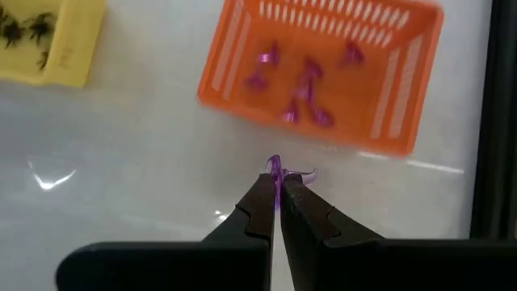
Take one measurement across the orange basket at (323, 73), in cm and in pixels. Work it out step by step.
True size ≈ 15.2 cm
Opposite edges: (214, 33), (427, 82)
Size in pixels = √((427 − 214)² + (82 − 33)²) = 219 px
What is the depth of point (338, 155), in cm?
23.2
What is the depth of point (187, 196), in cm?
23.4
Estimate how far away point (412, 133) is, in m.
0.18
